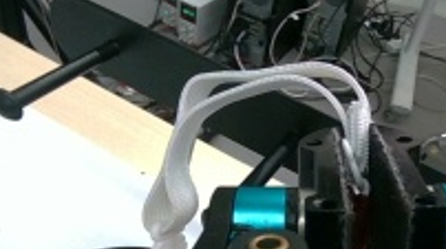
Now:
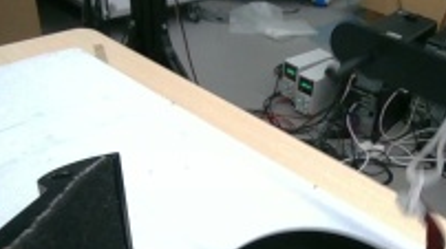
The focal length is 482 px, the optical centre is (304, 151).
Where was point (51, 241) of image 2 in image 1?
on the gripper
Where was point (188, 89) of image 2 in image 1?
out of view
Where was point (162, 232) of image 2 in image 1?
out of view
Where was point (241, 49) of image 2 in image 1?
out of view
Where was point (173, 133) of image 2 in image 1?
out of view
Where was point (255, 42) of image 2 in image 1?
out of view
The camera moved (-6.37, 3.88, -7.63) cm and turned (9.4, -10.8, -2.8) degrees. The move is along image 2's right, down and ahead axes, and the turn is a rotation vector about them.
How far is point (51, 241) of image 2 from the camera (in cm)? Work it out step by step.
In image 1: it moves with the camera, so can't triangulate
Depth ≈ 6.6 cm
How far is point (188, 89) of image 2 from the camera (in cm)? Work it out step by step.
In image 1: out of view, so can't triangulate
Depth ≈ 60.3 cm
